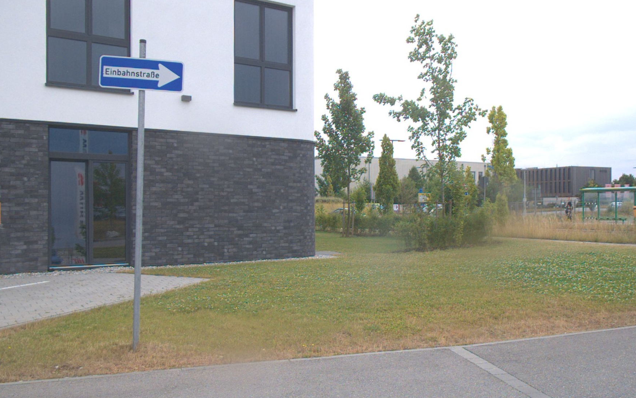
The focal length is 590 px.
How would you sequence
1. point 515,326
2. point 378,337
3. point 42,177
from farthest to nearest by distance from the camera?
point 42,177, point 515,326, point 378,337

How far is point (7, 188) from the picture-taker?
37.3ft

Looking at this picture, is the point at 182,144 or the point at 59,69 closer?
the point at 59,69

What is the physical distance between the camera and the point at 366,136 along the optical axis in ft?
80.2

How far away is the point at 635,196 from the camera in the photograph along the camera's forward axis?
3987 cm

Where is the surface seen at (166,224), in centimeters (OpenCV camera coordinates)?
(-340, 54, 1313)

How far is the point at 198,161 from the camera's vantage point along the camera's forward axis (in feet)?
44.5

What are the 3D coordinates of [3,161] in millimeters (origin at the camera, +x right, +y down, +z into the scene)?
(-6079, -680, 11383)

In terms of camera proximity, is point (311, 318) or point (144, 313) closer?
point (311, 318)

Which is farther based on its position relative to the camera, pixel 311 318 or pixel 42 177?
pixel 42 177

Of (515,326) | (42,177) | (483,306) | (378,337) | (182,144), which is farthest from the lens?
(182,144)

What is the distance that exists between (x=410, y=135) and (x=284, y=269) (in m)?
7.78

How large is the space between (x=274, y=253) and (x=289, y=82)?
14.0ft

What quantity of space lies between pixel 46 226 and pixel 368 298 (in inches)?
280

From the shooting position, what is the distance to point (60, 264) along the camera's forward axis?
12333mm

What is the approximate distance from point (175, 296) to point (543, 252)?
9.57 m

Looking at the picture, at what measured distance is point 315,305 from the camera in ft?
26.2

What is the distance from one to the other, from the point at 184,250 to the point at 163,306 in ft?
17.2

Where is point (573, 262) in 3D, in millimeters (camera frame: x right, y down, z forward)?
(5303, 1255, 12124)

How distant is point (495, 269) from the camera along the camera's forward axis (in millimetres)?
11191

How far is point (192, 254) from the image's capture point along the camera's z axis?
44.2 ft

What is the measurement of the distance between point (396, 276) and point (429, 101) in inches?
363

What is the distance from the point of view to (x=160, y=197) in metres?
13.1
